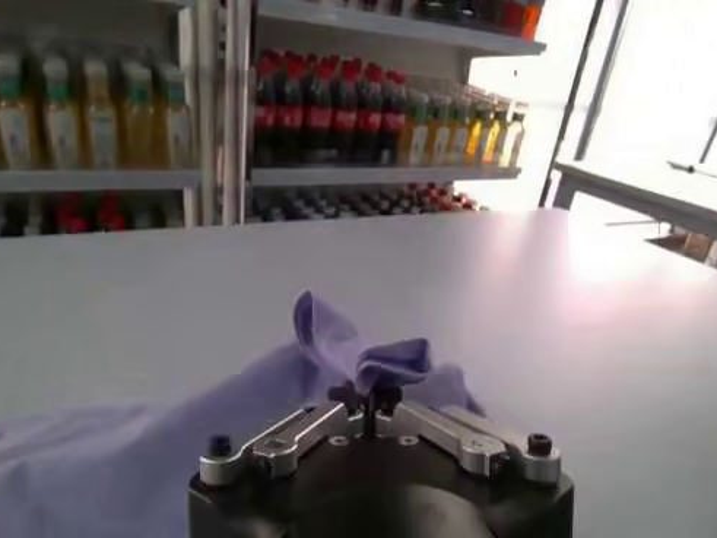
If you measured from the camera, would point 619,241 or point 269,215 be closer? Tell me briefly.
Looks like point 619,241.
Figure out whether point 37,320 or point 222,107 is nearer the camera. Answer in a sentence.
That would be point 37,320.
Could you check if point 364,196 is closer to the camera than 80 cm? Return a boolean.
false
